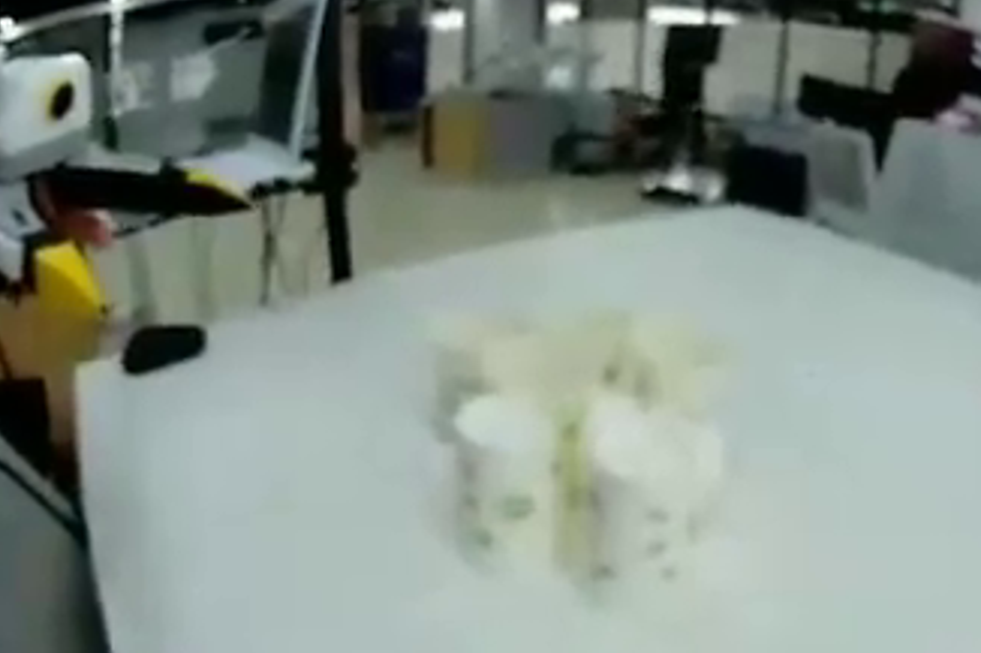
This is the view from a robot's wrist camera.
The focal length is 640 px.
required jaw opening for the paper cup seen at <507, 437>: 2.0 inches
the paper cup seen at <507, 437> maximum length: 3.5 inches
